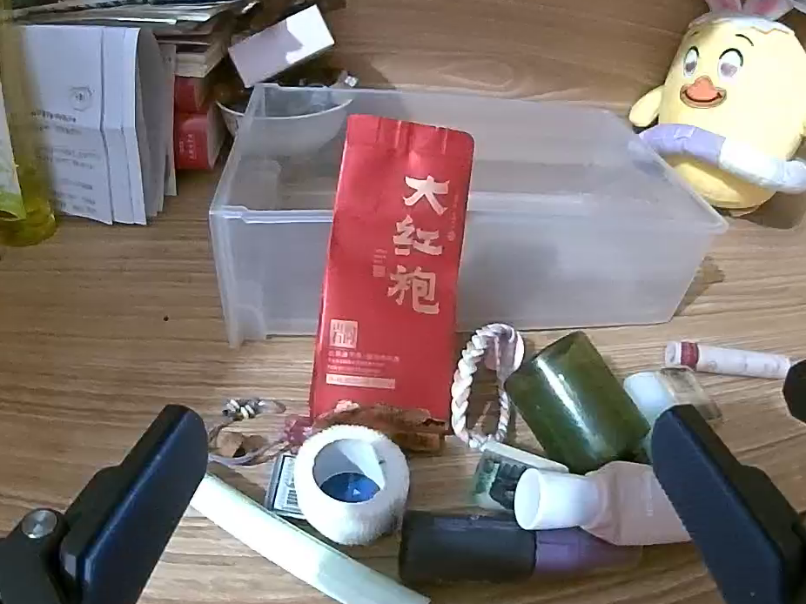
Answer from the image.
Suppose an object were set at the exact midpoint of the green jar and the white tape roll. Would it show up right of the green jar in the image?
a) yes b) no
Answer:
b
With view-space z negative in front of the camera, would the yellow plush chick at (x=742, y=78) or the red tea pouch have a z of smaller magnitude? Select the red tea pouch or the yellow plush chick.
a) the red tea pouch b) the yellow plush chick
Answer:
a
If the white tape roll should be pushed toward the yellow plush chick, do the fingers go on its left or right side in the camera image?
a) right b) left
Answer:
b
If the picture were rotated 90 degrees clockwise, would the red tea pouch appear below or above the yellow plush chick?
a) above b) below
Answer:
a
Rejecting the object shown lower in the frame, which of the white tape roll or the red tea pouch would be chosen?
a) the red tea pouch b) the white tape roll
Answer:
a
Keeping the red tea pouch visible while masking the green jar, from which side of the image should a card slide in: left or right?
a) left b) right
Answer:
b
